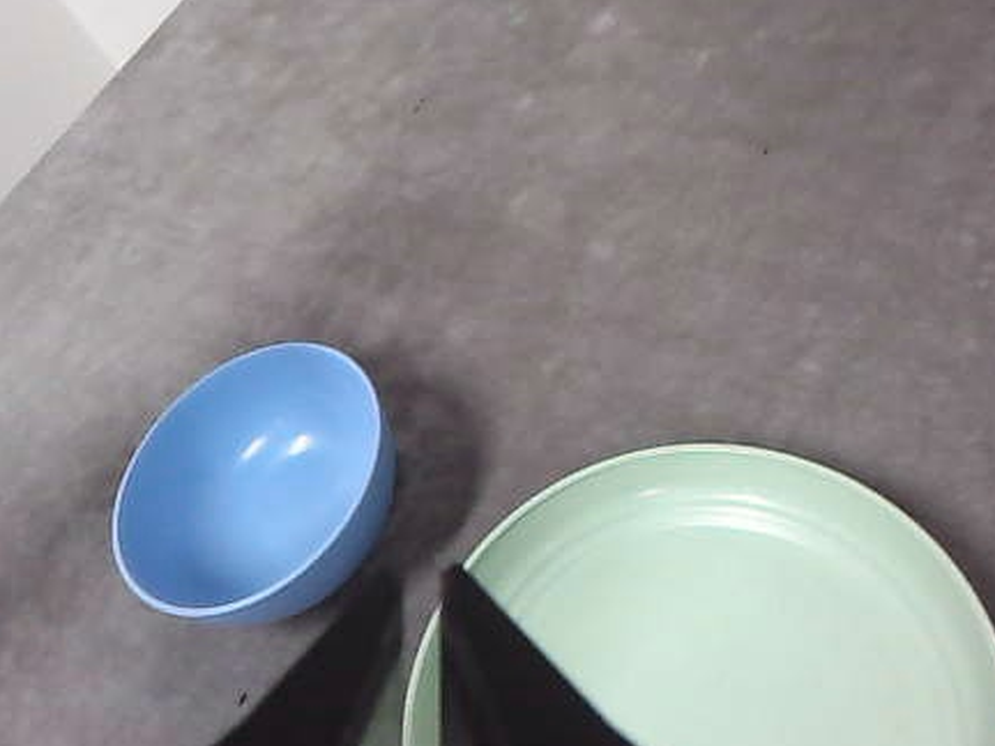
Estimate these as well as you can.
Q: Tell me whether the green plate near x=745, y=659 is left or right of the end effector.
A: right
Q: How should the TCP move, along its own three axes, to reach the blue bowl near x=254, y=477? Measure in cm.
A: left: 8.0 centimetres, down: 17.1 centimetres, forward: 35.3 centimetres
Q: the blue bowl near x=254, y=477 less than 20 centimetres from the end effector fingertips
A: no
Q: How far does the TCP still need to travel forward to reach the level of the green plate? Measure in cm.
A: roughly 19.6 centimetres
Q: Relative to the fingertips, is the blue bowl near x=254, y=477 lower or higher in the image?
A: higher
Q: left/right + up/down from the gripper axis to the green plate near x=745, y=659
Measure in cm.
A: right: 11.4 centimetres, down: 15.9 centimetres
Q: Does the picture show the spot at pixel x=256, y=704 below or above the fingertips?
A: below
